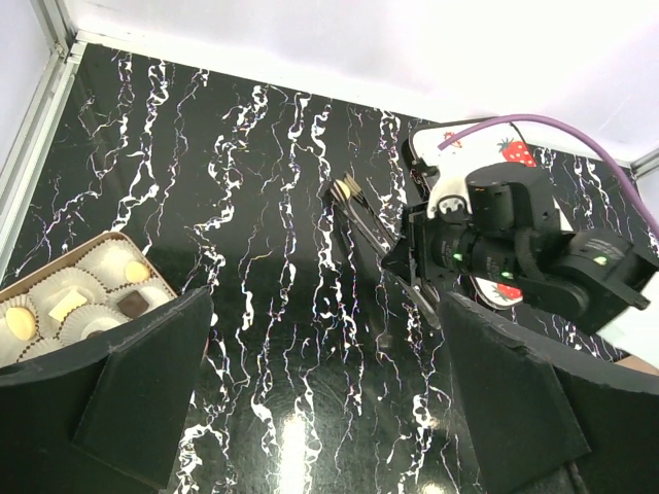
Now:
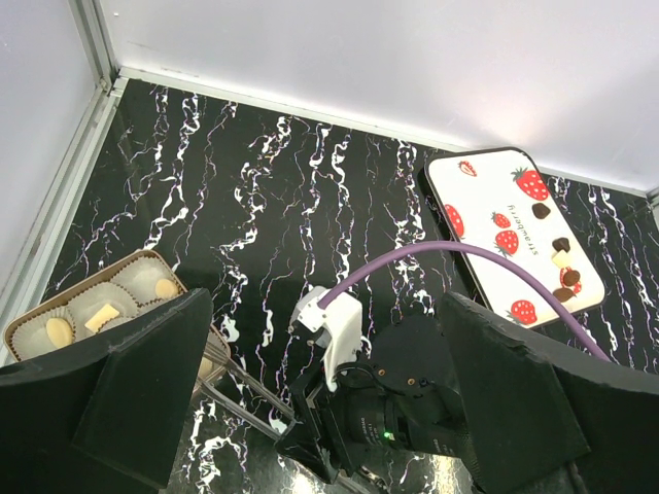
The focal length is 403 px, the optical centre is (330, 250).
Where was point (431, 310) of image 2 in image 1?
[417, 287]
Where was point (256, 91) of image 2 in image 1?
[229, 57]
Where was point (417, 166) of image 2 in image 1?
[401, 137]
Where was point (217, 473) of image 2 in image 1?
[199, 462]
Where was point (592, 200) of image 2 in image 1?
[578, 171]
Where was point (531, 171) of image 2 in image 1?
[518, 142]
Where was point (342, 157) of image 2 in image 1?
[322, 129]
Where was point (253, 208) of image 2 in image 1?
[229, 184]
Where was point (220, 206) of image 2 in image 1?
[194, 182]
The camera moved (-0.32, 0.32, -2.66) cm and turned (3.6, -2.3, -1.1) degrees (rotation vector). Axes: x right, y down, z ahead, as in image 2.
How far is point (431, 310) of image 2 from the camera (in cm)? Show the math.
In image 1: (417, 287)
Lens distortion: small
With the camera's turn undone = (417, 287) rotated by (-3.6, 2.3, 1.1) degrees = (434, 315)
Shift in y = 315 - 310 = 5 px, too small to triangulate
Depth by eye ≈ 63.9 cm
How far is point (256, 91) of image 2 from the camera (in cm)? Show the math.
In image 1: (229, 57)
Lens distortion: small
With the camera's turn undone = (229, 57) rotated by (-3.6, 2.3, 1.1) degrees = (252, 87)
Shift in x = 252 - 256 = -4 px, too small to triangulate
Depth by eye ≈ 72.7 cm
